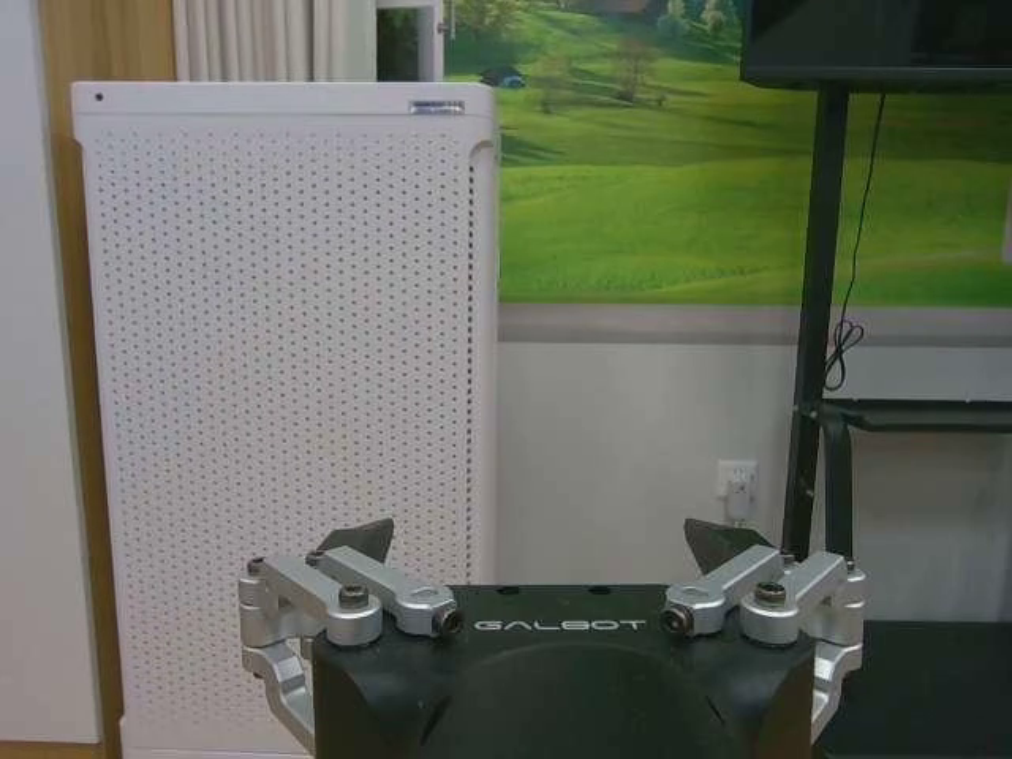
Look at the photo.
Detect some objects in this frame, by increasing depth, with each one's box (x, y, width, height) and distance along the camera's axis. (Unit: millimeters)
1. white perforated panel: [76, 85, 419, 666]; 845 mm
2. black tv screen: [742, 0, 270, 90]; 1005 mm
3. black tv stand: [781, 84, 231, 675]; 1137 mm
4. white curtain: [174, 0, 202, 82]; 1146 mm
5. black cable: [824, 93, 62, 299]; 1266 mm
6. green landscape picture: [447, 0, 565, 307]; 1295 mm
7. white plug: [726, 479, 27, 48]; 1360 mm
8. white power outlet: [716, 460, 41, 63]; 1367 mm

